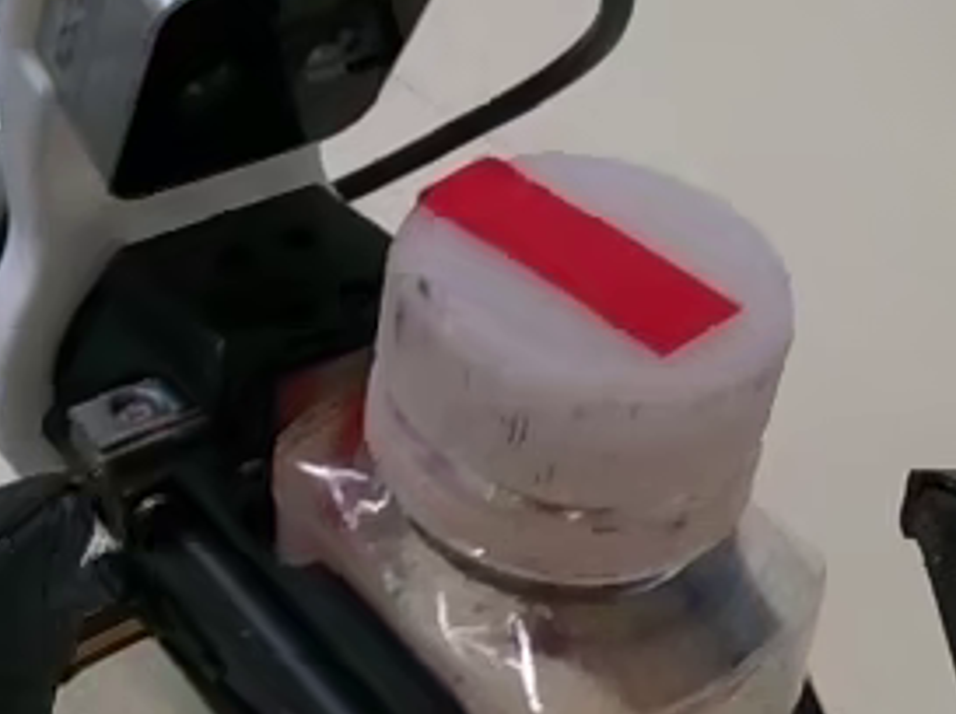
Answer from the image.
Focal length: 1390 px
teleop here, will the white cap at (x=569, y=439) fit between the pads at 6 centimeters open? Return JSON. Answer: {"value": true}
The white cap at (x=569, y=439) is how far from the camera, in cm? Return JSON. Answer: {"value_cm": 12.3}
